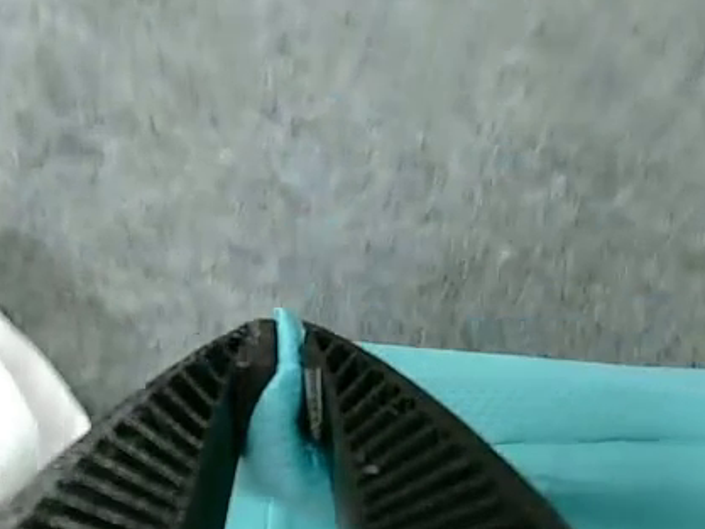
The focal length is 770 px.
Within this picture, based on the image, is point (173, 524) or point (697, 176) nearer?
point (173, 524)

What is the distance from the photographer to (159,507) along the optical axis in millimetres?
88

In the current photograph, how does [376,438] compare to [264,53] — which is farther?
[264,53]

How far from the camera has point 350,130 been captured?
0.774 feet

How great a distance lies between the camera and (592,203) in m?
0.24

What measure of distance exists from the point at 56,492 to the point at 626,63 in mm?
223

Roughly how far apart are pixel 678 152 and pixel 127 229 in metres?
0.17

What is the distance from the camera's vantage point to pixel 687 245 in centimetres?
24.2

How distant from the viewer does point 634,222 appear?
0.24 metres

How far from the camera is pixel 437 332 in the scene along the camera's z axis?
22.6 cm

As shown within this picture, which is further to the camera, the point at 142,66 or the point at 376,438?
the point at 142,66

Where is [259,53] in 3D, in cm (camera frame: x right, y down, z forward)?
(-2.9, -6.7, 23.7)

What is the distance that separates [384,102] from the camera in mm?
239

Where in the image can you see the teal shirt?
(606, 448)

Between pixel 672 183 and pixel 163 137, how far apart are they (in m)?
0.16

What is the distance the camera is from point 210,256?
0.22 m

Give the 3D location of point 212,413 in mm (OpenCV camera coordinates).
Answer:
(-19, 20, 106)

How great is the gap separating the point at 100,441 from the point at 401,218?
0.15 m
